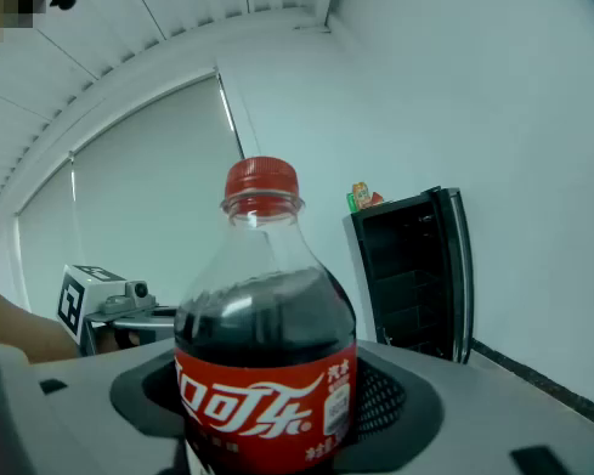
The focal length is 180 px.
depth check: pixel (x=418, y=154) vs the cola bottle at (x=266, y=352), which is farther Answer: pixel (x=418, y=154)
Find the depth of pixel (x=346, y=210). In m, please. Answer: 1.058
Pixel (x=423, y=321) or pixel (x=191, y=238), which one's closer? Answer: pixel (x=423, y=321)
